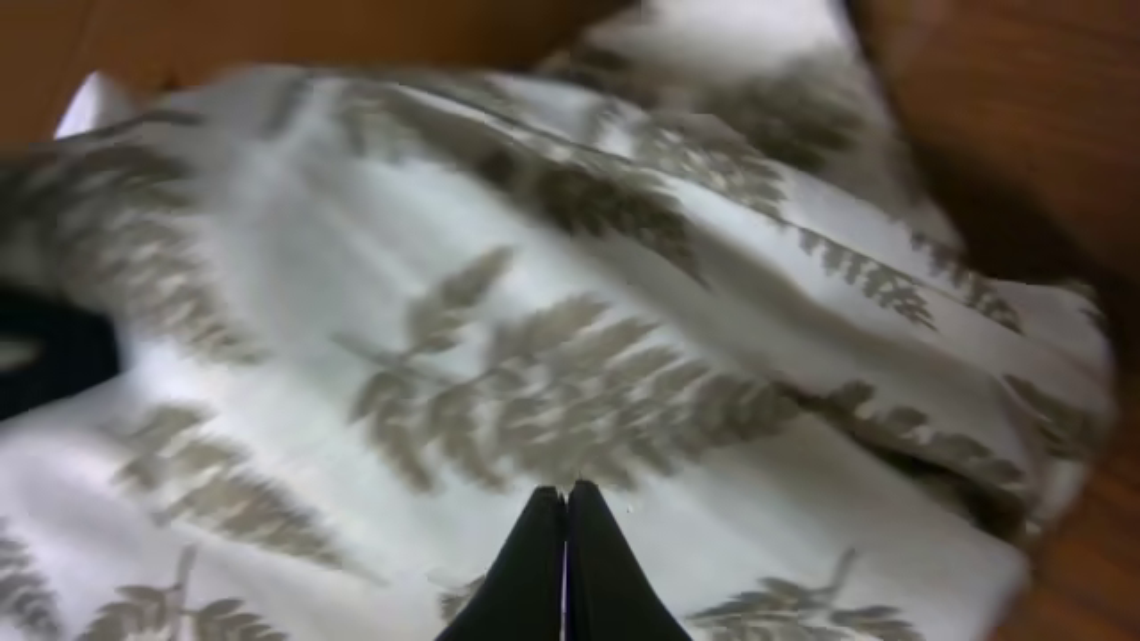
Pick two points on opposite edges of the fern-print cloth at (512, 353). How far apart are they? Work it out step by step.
Physical size ≈ 24.8 cm
Edges: (127, 353), (1107, 353)
Size in pixels = 1107 − 127 = 980 px
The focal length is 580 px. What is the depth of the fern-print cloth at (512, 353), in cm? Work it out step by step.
Depth = focal length × physical size ÷ size in pixels = 580 × 24.8 ÷ 980 = 14.7 cm
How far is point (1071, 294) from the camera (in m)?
0.153
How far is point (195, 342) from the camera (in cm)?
13.7
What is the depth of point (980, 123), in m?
0.175
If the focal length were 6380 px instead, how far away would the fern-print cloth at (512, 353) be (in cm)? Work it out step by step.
Depth = focal length × physical size ÷ size in pixels = 6380 × 24.8 ÷ 980 = 161.5 cm
